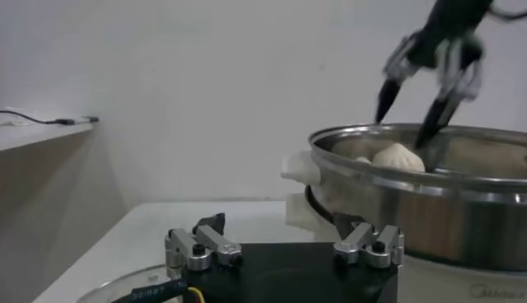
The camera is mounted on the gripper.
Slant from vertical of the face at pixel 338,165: 4°
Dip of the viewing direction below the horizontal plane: 14°
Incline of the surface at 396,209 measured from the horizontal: 87°
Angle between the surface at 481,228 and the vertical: 1°
